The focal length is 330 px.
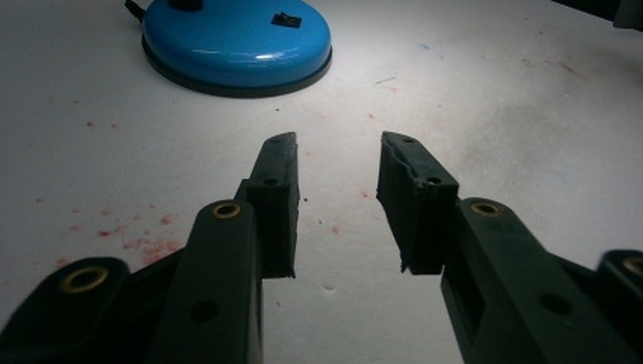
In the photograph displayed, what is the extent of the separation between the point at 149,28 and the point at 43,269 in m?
0.169

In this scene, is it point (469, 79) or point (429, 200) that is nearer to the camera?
point (429, 200)

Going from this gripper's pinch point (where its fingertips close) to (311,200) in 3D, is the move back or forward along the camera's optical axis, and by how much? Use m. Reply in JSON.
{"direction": "forward", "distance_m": 0.063}

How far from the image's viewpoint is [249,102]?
8.63 inches

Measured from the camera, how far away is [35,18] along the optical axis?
24.5 cm

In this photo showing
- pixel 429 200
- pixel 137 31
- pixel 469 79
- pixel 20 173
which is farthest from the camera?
pixel 469 79

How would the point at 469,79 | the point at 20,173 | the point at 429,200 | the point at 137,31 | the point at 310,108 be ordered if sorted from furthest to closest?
the point at 469,79 > the point at 137,31 > the point at 310,108 > the point at 20,173 > the point at 429,200

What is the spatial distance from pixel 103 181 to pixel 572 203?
262mm

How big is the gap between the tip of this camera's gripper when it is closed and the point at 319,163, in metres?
0.083

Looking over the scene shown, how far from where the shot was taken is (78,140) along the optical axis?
17.5 centimetres

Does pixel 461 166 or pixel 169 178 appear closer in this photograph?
pixel 169 178

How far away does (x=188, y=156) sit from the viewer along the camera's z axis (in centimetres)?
17.9

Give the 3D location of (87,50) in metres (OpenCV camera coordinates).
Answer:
(-0.166, -0.093, 0.230)

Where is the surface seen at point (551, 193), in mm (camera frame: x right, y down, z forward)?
(141, 7, 201)

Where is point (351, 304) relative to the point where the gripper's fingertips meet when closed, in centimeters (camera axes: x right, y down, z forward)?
(0.7, 5.5, 2.9)

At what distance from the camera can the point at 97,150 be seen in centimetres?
17.2

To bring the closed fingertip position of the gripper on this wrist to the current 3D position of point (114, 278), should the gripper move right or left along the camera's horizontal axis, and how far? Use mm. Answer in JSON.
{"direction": "left", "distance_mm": 41}

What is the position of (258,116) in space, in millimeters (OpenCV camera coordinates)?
(-40, -42, 211)

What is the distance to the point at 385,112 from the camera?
23.3 centimetres

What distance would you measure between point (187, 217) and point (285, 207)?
0.304 feet

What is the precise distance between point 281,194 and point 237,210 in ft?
0.035

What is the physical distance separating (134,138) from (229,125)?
5.3cm

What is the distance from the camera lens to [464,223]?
7.1 centimetres

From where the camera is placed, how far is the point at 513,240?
2.52 inches

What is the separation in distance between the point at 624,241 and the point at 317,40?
23.0 centimetres

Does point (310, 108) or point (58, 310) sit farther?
point (310, 108)

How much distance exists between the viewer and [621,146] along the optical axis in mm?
248
